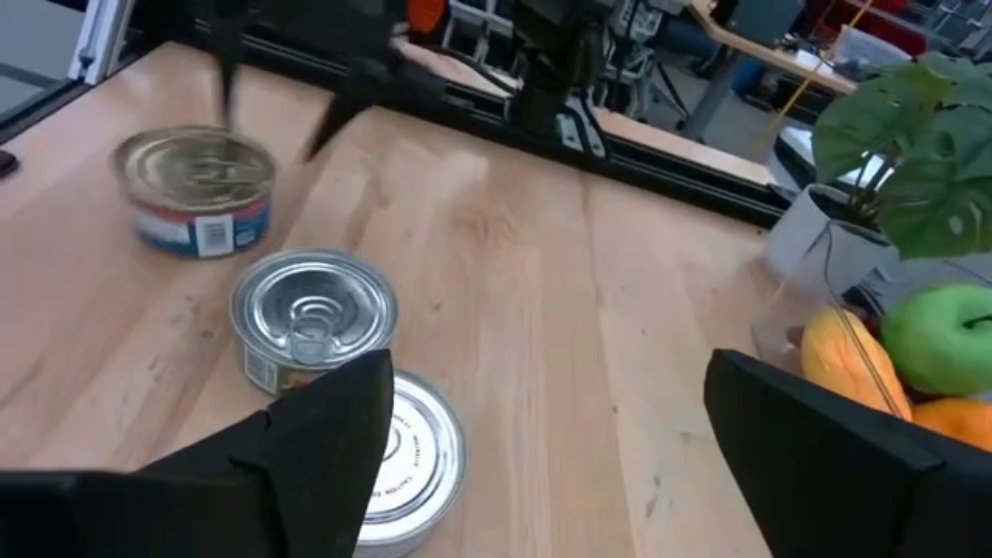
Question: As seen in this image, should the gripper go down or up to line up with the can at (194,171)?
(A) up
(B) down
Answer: A

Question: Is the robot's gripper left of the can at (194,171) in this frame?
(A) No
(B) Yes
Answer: A

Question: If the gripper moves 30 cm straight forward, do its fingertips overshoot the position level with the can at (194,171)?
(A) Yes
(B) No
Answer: A

